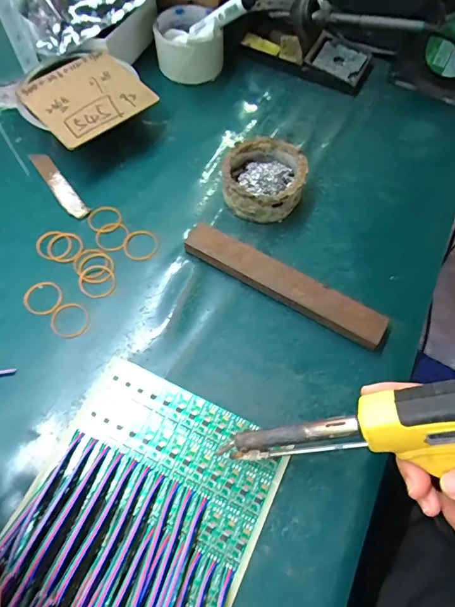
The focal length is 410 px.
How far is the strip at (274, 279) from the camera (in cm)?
38.0
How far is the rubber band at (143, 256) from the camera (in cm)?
40.5
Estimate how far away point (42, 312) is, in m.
0.372
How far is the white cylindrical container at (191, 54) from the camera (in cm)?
51.7
